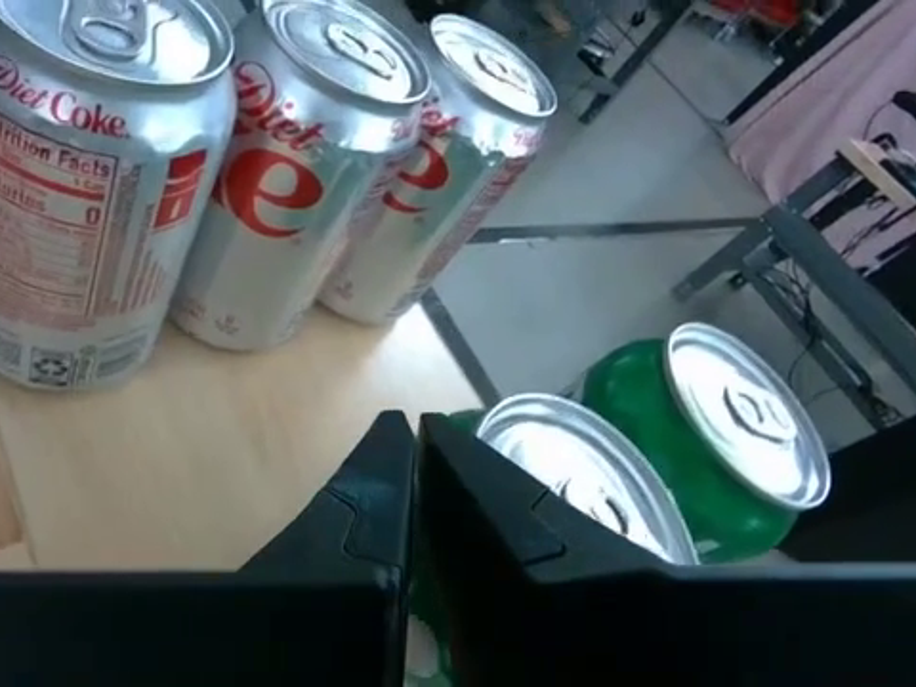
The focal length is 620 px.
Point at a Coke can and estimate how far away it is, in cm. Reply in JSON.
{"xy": [489, 105], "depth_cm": 20.7}
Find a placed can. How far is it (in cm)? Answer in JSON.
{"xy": [684, 390], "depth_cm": 15.2}
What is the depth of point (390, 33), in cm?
19.3
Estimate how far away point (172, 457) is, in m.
0.213
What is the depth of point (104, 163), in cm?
13.2
